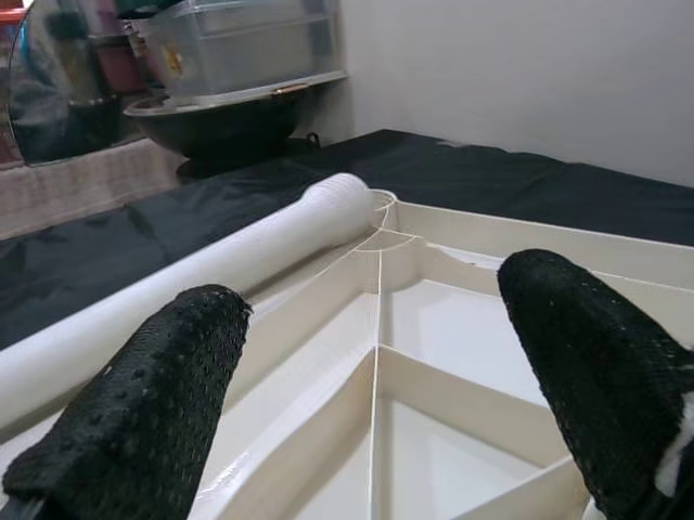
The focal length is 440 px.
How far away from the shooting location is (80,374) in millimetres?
229

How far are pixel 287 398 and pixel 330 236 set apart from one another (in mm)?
121

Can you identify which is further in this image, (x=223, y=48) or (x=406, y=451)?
(x=223, y=48)

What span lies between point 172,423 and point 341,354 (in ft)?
0.638

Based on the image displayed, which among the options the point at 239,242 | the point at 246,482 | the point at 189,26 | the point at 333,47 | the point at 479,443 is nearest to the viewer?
the point at 246,482

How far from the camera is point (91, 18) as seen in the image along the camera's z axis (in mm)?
879

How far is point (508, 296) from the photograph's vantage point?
0.332ft

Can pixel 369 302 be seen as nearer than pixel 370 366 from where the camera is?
No

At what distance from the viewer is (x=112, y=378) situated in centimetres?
6.3

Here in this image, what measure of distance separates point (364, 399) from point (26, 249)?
1.455ft

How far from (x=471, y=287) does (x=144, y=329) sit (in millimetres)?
253

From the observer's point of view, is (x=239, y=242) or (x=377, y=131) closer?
(x=239, y=242)

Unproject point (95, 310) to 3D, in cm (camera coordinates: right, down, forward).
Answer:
(-14.2, 2.8, 23.9)

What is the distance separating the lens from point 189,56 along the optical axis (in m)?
0.693

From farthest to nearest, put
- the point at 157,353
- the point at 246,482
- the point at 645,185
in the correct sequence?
the point at 645,185
the point at 246,482
the point at 157,353

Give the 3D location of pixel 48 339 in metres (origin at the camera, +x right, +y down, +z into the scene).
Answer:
(-0.158, 0.042, 0.225)

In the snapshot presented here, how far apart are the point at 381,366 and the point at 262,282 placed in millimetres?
110

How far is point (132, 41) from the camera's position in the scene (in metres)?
0.924

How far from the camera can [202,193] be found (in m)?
0.562

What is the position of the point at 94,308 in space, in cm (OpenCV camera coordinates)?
(-14.3, 2.7, 24.0)

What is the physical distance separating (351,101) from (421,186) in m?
0.376

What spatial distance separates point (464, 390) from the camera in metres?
0.194

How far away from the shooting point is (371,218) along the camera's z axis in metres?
0.324
